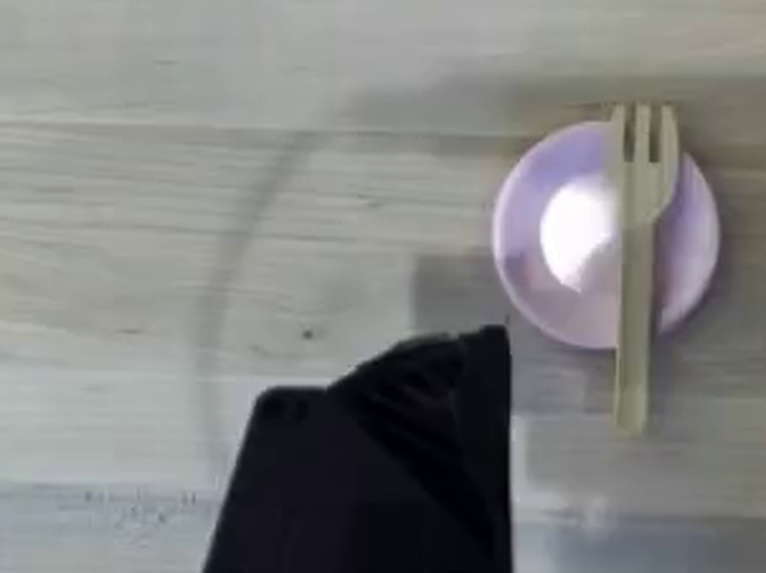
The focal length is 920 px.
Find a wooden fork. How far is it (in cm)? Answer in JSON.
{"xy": [635, 264], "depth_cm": 32.1}
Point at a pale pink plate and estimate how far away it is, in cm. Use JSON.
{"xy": [584, 237], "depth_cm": 33.1}
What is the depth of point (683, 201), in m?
0.324
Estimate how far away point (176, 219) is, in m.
0.343
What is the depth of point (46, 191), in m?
0.345
